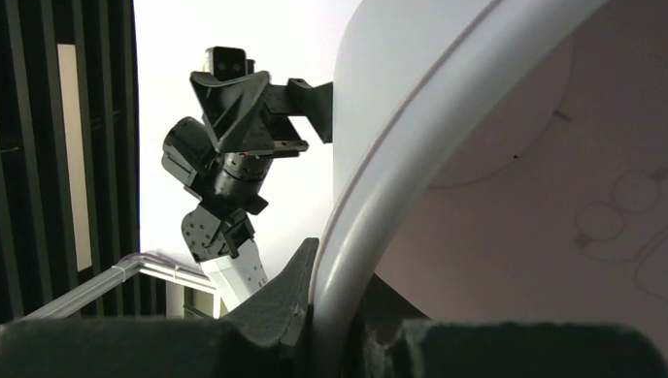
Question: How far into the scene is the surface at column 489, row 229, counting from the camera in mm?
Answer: 196 millimeters

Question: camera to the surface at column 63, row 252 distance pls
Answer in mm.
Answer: 2055 millimeters

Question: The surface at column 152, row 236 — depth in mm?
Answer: 991 millimeters

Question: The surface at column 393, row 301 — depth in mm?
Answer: 89 millimeters

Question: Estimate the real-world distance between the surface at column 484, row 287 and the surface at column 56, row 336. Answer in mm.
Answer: 184 millimeters

